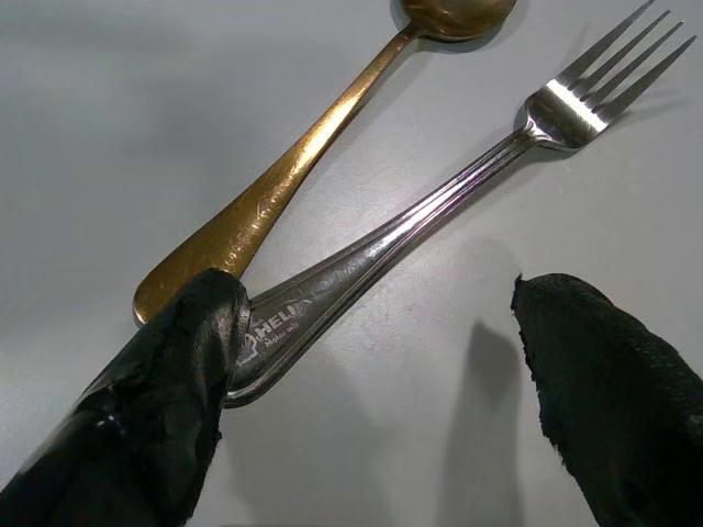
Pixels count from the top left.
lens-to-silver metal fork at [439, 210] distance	121 millimetres
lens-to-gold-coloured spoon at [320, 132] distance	125 millimetres
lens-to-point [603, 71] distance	140 millimetres
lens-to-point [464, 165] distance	130 millimetres
